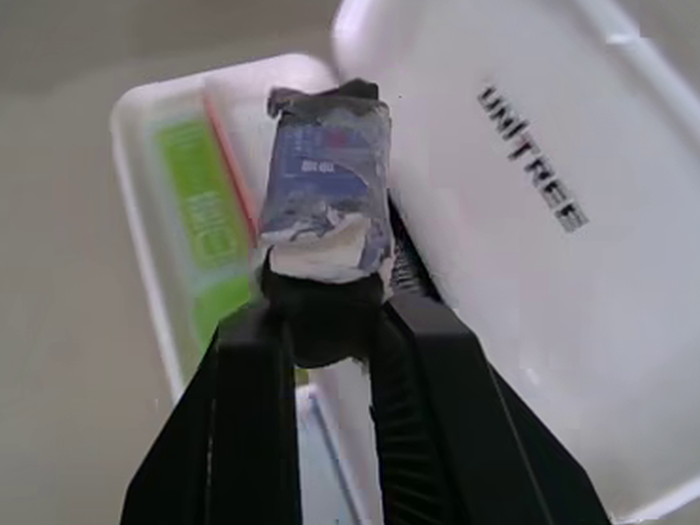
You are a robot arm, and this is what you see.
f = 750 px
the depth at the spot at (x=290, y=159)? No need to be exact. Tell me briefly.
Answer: About 10 centimeters.
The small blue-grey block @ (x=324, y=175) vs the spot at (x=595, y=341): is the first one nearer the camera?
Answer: Yep
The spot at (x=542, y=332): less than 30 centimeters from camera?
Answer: Yep
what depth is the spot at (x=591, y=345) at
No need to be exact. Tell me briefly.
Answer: Maybe 20 centimeters.
